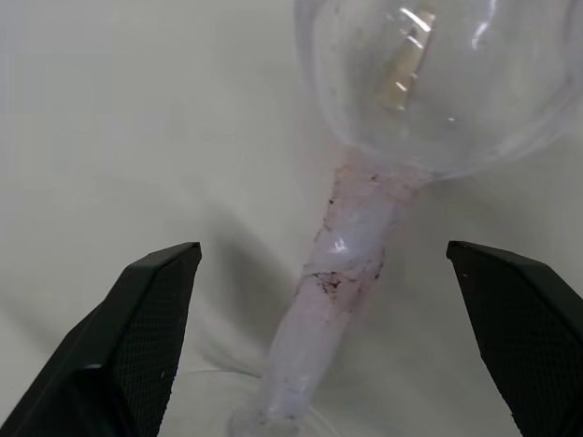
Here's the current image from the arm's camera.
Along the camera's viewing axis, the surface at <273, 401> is 9.8 cm out.
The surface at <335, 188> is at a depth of 9.3 cm.
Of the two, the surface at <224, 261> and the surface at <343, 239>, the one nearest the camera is the surface at <343, 239>.
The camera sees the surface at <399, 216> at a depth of 9.3 cm.
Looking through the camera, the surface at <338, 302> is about 9.0 cm away.
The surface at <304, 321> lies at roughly 8.8 cm from the camera.
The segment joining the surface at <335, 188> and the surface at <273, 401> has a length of 5.9 cm.
